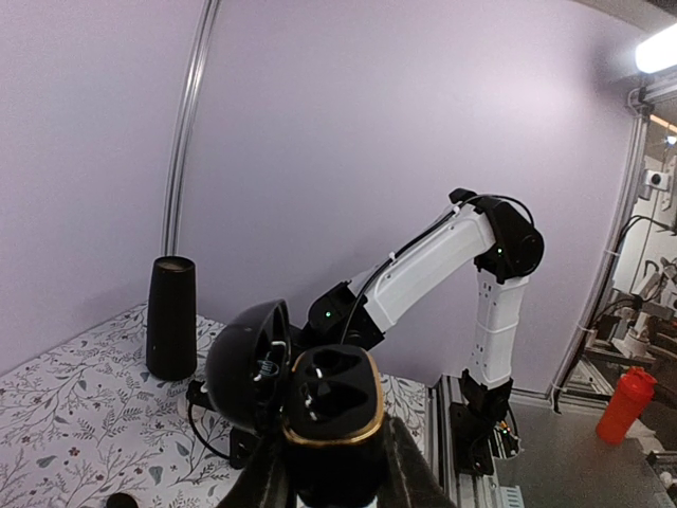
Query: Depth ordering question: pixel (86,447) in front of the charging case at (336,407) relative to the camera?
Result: Nope.
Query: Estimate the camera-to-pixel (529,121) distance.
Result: 63.5 cm.
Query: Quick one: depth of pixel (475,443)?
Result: 53.9 cm.
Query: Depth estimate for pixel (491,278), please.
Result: 45.9 cm.
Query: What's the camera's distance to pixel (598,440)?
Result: 56.4 cm.
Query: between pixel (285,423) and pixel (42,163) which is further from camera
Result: Pixel (42,163).
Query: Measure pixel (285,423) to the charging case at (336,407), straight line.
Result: 1.3 cm.
